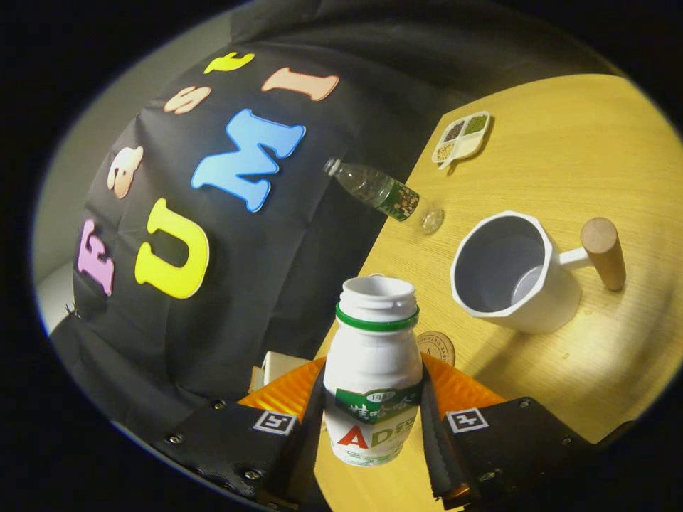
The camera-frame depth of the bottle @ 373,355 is 3.7 in.
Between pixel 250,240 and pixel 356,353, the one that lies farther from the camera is pixel 250,240.
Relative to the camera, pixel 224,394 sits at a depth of 25.5 in.
